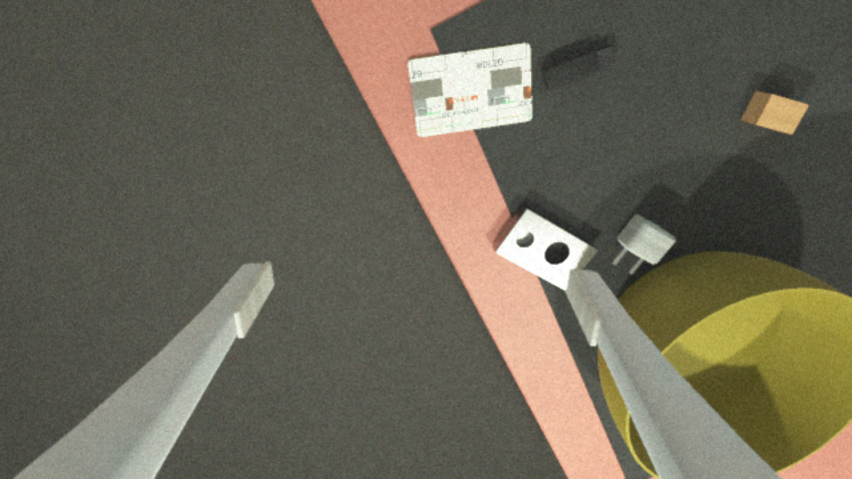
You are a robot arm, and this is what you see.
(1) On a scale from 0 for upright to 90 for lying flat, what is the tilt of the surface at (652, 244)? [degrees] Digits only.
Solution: 90
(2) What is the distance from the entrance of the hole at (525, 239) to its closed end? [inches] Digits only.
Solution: 0.3
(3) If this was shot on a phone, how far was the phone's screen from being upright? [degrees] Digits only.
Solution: 64
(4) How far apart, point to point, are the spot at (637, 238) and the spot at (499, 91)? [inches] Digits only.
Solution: 6.3
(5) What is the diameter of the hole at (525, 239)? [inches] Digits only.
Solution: 0.6
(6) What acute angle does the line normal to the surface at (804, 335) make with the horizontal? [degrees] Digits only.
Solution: 15
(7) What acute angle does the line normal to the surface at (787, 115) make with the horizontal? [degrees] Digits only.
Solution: 90
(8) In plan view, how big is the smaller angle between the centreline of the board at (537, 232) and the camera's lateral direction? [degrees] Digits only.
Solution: 32
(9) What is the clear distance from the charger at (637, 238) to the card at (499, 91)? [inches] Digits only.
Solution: 4.8
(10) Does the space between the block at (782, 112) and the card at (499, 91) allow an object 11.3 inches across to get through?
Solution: No
